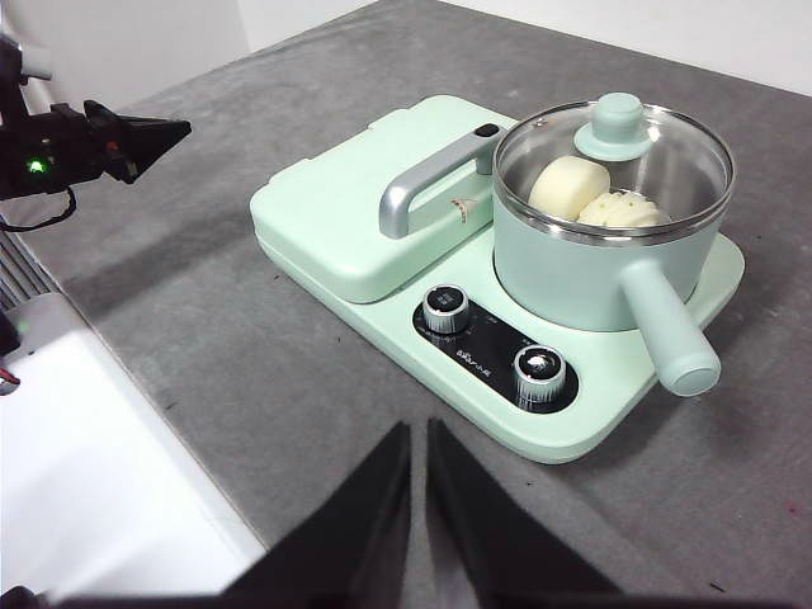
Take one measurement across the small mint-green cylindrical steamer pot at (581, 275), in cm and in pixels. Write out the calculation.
Physical span ≈ 15.5 cm
Edges: (602, 330), (619, 94)
Apparent span = sqrt((619 - 602)^2 + (330 - 94)^2) = 237 px
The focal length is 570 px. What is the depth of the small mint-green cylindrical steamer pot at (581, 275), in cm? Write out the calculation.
Depth = focal length * physical span / apparent span = 570 * 15.5 / 237 = 37.3 cm
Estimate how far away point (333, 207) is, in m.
0.47
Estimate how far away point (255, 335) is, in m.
0.50
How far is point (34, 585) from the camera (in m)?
0.37
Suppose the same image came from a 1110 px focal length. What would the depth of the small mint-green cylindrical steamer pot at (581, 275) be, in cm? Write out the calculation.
Depth = focal length * physical span / apparent span = 1110 * 15.5 / 237 = 72.6 cm
